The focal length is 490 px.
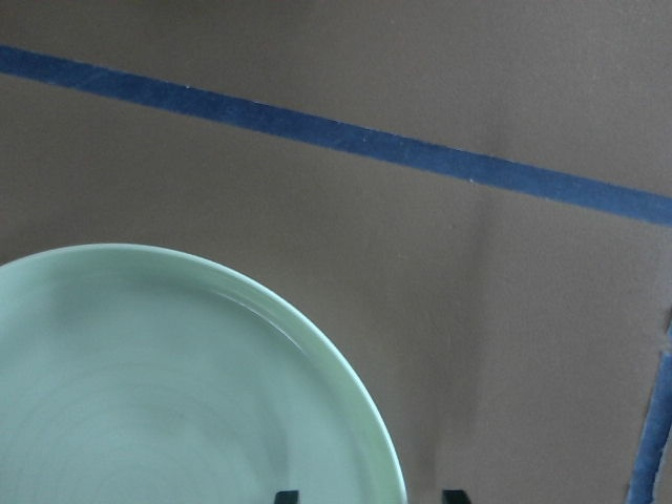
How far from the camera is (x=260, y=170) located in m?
0.170

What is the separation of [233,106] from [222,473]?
0.126m

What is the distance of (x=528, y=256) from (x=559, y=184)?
0.027 metres

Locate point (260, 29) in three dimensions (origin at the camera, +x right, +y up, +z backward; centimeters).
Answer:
(-2.6, 7.9, -17.0)

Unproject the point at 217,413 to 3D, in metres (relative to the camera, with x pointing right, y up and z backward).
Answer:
(-0.040, -0.054, -0.167)

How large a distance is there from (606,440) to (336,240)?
114mm

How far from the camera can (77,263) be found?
15.7 centimetres

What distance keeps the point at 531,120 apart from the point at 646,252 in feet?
0.194

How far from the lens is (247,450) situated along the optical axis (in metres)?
0.166

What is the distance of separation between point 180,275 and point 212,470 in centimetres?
6.8

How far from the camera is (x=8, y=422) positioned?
0.168 m

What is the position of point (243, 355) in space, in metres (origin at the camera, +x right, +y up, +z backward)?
(-0.032, -0.034, -0.166)

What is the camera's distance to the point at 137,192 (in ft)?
0.563

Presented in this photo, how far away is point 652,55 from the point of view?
16.5 centimetres

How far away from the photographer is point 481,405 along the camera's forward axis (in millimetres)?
167

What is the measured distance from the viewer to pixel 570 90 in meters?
0.166

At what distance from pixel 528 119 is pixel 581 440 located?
0.111m

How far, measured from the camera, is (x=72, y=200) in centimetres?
17.3
